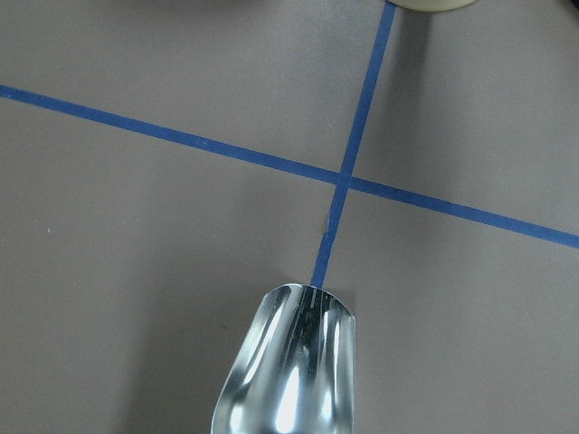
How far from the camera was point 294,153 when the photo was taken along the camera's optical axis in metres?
0.342

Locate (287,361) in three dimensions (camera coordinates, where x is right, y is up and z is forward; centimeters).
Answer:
(-0.2, -10.6, 30.3)

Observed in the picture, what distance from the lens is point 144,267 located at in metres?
0.334

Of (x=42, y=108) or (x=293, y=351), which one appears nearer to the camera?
(x=293, y=351)

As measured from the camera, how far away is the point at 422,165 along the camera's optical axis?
1.117ft

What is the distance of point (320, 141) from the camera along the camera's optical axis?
343 mm

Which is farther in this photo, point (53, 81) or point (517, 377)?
point (53, 81)

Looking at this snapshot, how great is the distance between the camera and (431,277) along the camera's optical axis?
0.332 metres

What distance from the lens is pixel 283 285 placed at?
1.059 ft

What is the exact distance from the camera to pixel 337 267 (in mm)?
333

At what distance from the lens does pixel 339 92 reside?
0.346 meters

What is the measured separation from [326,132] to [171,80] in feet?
0.444

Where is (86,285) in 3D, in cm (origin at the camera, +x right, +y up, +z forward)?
(-16.2, -5.5, 33.2)

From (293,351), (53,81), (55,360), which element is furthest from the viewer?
(53,81)

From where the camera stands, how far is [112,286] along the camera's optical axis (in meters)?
0.332

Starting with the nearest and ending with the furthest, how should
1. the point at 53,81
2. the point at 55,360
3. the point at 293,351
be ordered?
1. the point at 293,351
2. the point at 55,360
3. the point at 53,81

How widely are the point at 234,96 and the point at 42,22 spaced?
17.7 cm

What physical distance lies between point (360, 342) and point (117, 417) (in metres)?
0.197

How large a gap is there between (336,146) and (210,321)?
17.3 cm

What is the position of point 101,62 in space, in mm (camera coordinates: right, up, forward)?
(-158, 128, 349)

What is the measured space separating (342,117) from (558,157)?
0.589 feet

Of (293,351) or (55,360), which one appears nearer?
(293,351)

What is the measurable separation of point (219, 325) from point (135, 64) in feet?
0.742
